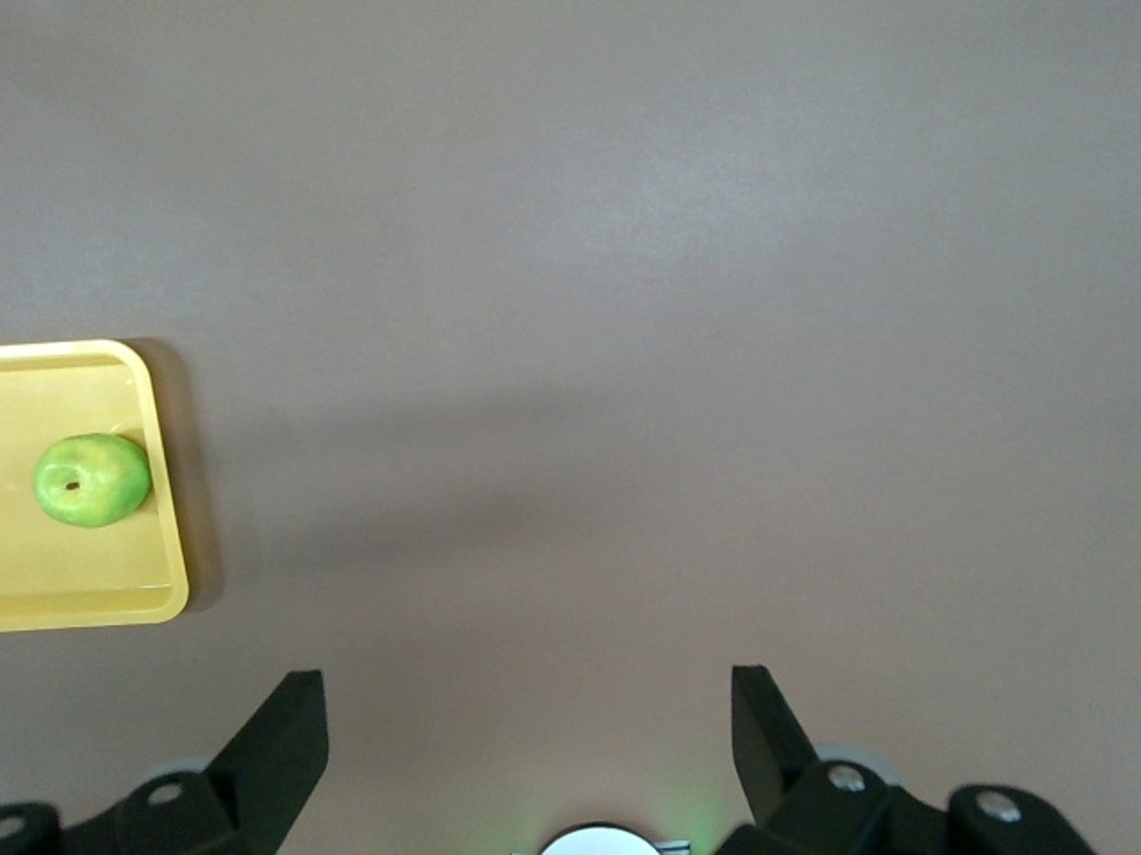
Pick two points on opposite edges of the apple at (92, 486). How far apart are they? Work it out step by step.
Actual size ≈ 7.8 cm
Opposite edges: (86, 436), (97, 528)
Size in pixels = √((97 − 86)² + (528 − 436)²) = 93 px
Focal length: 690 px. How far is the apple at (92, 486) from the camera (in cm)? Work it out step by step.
Distance = focal length × actual size / size in pixels = 690 × 7.8 / 93 = 57.9 cm
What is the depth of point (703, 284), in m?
0.59
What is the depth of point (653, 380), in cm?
61.2
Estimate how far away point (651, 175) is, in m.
0.58
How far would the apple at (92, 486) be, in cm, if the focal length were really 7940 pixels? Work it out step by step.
Distance = focal length × actual size / size in pixels = 7940 × 7.8 / 93 = 665.9 cm
